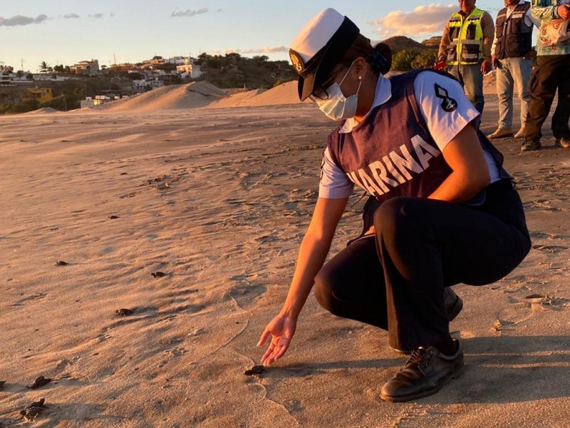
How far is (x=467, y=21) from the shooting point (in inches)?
301

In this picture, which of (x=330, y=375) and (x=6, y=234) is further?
(x=6, y=234)

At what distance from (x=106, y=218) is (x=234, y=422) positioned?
3735 mm

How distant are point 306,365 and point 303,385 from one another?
0.16 m

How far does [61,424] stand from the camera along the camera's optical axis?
2145mm

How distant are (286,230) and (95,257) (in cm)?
134

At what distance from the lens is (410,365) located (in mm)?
2186

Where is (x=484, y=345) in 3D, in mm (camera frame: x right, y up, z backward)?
(782, -514, -2457)

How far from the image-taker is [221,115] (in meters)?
20.0

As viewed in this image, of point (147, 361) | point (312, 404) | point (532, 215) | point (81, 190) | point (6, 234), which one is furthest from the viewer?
point (81, 190)

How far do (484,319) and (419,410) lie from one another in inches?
31.4

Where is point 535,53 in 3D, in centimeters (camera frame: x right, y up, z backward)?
(280, 180, -702)

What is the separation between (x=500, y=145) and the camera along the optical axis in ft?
24.8

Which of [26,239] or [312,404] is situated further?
[26,239]

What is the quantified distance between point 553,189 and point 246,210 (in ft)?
8.38

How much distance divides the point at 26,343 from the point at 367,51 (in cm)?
200

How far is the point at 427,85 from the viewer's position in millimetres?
2109

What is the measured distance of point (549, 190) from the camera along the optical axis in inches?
204

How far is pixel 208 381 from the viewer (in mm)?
2369

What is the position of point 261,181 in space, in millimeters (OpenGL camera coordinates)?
(-241, 338, -6547)

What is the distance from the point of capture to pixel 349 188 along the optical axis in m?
2.44

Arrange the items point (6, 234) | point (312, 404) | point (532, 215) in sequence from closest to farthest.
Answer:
point (312, 404) → point (532, 215) → point (6, 234)

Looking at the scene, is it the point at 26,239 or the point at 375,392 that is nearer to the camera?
the point at 375,392
